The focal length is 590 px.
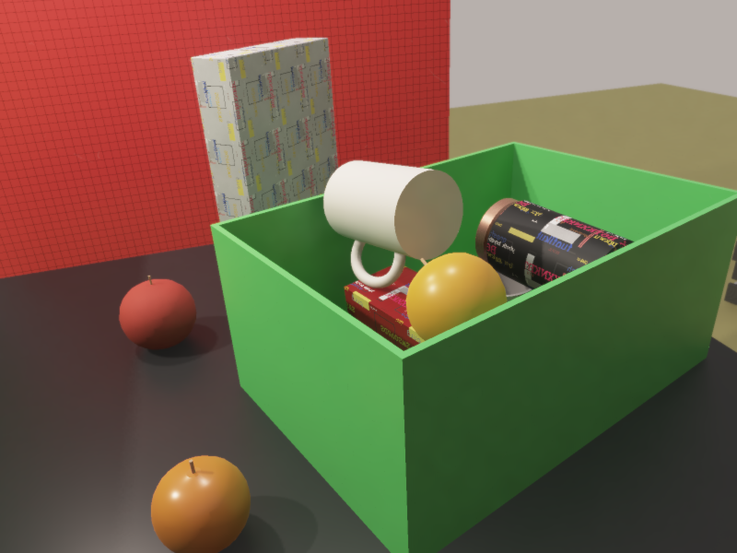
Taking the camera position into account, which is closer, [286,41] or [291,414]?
[291,414]

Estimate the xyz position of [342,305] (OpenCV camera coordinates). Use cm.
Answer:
(-2.7, 3.0, 61.5)

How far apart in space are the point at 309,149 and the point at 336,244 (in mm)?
259

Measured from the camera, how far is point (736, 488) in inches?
17.09

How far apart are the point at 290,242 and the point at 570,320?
26.6 centimetres

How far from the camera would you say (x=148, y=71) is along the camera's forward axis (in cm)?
97.0

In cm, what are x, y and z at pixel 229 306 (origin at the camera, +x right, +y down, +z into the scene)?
(-12.5, 2.7, 52.8)

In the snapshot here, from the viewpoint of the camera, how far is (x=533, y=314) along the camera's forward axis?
1.216 ft

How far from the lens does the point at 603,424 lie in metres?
0.49

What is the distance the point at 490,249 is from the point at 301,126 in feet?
1.13

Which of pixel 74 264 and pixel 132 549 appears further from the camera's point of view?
pixel 74 264

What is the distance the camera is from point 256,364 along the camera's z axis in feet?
1.69

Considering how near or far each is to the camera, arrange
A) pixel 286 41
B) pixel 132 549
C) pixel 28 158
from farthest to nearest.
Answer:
pixel 28 158, pixel 286 41, pixel 132 549

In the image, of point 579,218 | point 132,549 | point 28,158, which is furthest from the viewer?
point 28,158

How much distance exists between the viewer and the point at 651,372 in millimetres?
512

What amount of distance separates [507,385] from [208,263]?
0.57 meters

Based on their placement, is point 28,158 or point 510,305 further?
point 28,158

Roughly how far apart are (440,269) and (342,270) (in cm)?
21.0

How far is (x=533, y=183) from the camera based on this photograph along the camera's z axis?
68.2cm

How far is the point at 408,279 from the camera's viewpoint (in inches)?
21.09

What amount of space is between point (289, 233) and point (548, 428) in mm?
280

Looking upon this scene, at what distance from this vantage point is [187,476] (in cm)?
39.1

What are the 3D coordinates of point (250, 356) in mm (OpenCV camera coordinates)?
(-106, 71, 524)
